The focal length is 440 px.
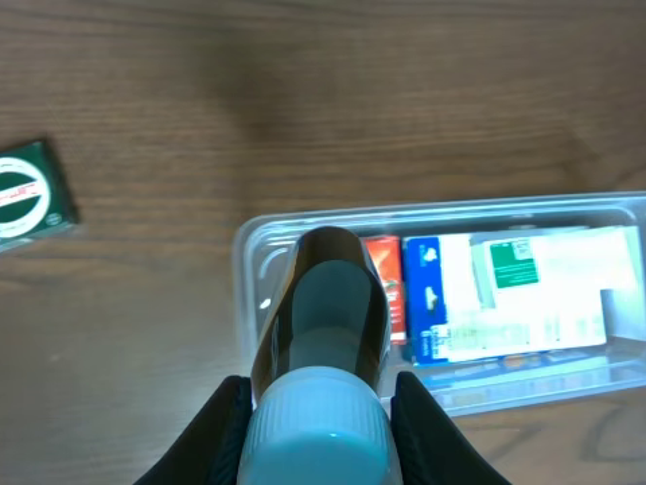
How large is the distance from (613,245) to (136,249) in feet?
1.214

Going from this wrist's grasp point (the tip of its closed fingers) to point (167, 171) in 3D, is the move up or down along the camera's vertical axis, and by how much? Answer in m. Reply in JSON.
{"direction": "up", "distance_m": 0.090}

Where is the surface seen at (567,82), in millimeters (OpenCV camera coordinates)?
(232, -152, 421)

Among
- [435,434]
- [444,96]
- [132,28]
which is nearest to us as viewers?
[435,434]

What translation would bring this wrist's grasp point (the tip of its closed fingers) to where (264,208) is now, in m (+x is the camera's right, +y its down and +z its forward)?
(-0.044, -0.062, 0.262)

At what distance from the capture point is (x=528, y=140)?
40.8 cm

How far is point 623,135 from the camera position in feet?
1.408

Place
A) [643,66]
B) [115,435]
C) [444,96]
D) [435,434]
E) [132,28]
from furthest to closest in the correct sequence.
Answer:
[643,66], [444,96], [132,28], [115,435], [435,434]

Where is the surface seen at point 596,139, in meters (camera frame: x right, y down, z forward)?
(0.261, -0.098, 0.423)

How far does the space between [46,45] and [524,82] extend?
0.412 meters

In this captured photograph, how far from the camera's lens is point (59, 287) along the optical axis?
1.056 ft

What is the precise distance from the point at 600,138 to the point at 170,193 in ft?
1.311

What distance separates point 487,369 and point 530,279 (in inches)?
3.35

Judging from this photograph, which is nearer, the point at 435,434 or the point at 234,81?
the point at 435,434

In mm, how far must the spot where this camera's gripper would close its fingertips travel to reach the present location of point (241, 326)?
260

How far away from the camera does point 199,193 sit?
0.347 metres

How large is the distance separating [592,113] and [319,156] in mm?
272

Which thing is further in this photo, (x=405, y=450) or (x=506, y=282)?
(x=506, y=282)

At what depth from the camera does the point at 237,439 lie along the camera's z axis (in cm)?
7.8

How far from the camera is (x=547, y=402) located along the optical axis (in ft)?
1.286

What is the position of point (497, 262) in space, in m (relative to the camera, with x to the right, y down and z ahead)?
(0.129, 0.015, 0.329)

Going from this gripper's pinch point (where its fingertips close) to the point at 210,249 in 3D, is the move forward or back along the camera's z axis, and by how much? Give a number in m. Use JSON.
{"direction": "forward", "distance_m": 0.250}

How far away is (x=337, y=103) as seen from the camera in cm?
37.5

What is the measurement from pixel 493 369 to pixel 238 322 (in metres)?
0.211

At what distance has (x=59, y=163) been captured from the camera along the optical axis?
1.078 ft

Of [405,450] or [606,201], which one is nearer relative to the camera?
[405,450]

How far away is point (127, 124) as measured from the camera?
0.340m
